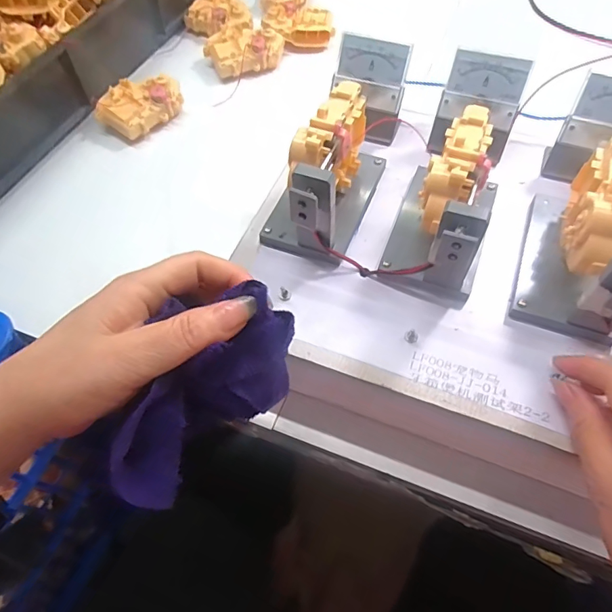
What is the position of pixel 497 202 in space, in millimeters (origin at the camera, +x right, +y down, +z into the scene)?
(159, -86, 377)

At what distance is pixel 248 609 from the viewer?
19.01 inches

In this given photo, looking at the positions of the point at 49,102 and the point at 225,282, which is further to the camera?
the point at 49,102

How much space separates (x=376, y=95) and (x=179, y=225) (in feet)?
1.15

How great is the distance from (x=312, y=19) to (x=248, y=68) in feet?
0.39

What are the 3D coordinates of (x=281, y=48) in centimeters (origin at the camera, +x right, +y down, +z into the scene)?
(-3.2, -33.9, 59.6)

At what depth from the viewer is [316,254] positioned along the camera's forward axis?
357mm

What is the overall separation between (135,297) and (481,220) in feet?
0.66

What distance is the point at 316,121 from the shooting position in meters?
0.32

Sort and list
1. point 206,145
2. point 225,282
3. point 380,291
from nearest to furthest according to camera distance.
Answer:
point 225,282
point 380,291
point 206,145

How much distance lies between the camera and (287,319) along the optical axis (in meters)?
0.25

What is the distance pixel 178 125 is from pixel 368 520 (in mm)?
747

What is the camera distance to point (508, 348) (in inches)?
12.27

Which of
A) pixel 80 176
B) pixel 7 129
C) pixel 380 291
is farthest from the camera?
pixel 80 176

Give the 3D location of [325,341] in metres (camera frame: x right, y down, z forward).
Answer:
(0.013, 0.025, 0.314)

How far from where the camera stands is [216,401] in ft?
0.79

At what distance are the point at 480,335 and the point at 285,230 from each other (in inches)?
6.47

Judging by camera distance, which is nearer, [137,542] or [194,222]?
[137,542]

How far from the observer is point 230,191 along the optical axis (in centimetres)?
65.4

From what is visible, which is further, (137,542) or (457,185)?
(137,542)

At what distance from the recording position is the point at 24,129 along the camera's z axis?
481 millimetres

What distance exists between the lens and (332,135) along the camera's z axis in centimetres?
31.6

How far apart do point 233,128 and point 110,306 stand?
458mm
